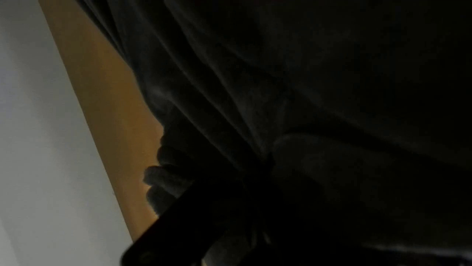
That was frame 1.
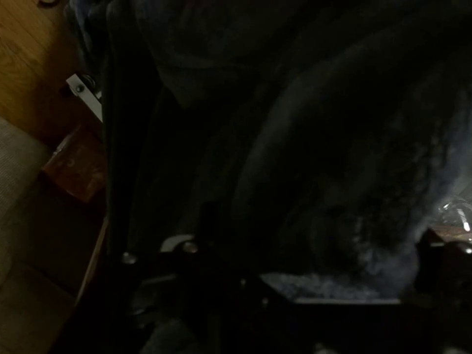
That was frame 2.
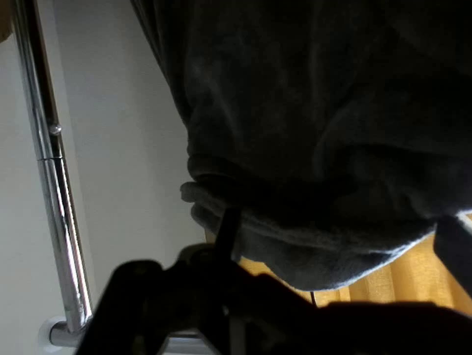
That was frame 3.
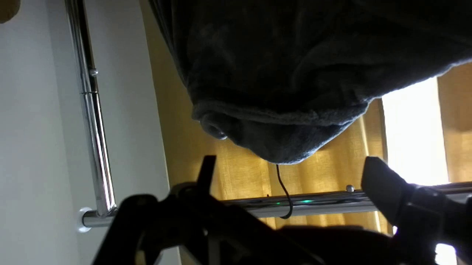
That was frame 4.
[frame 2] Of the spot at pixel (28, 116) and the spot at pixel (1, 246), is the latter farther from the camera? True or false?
false
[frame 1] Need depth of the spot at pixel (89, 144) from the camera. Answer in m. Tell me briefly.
Somewhere near 1.003 m.
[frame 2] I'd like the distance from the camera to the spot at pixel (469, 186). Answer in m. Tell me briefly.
Roughly 0.477 m.
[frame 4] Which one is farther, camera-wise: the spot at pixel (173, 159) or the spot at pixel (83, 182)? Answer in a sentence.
It would be the spot at pixel (83, 182).
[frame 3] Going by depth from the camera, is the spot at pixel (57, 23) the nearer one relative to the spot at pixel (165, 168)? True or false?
false
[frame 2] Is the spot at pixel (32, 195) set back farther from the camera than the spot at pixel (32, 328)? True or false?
true
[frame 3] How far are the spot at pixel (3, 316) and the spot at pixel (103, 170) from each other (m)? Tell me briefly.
0.594 m
